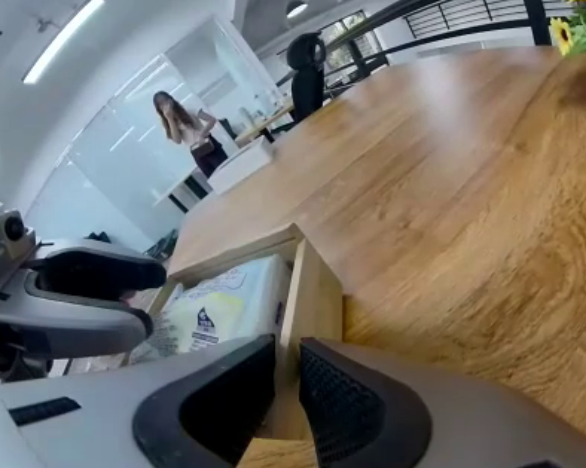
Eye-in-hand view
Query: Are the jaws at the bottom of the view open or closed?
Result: Nearly closed, at the box's edge
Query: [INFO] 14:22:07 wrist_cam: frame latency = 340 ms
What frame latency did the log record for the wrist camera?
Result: The log recorded a frame latency of 340 ms.
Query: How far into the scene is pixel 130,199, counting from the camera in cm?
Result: 303.1 centimeters
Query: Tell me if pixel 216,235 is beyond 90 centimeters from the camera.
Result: no
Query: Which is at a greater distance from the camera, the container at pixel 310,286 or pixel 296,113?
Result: pixel 296,113
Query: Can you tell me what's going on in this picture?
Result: A gripper is at the edge of an open wooden box holding a pale printed package on a wooden table, with another gripper at the left and a person standing in the office behind.
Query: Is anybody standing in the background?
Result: Yes, a person with long hair is standing beyond the table.
